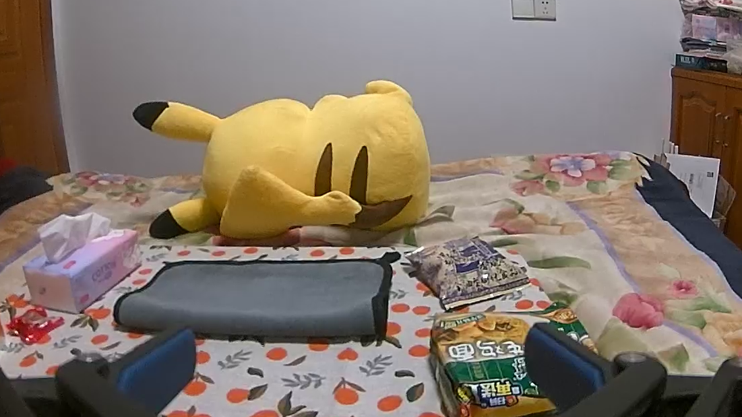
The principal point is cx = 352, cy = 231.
Compute the position of the purple packet relative to the camera in centimeters. Axis convention: x right, y up, z backward.
11.9, -7.0, -56.2

